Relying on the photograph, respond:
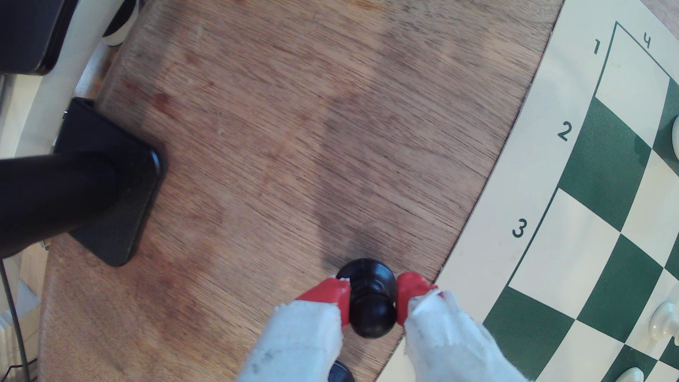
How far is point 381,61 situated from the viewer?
0.128 meters

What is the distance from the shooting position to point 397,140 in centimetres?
13.1

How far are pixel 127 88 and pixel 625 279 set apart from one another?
198 millimetres

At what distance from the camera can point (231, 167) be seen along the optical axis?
0.131 metres

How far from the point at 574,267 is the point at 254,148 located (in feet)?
0.381

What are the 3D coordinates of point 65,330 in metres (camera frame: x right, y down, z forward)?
(-0.125, 0.056, 0.137)

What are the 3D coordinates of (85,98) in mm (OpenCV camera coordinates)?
(-101, -38, 127)

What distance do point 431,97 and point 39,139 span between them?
167 mm

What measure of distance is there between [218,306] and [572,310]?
0.127m

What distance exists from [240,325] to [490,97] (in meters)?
0.111

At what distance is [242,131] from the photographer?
129 mm

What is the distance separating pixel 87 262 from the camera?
0.134 m

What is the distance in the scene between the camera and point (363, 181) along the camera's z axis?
0.434ft

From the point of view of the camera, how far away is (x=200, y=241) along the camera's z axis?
134mm

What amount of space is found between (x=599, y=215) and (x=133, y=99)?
16.8 cm

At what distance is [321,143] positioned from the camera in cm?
13.1

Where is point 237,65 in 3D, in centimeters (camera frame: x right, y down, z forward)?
(-3.7, -4.2, 12.7)

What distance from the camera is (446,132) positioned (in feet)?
0.429
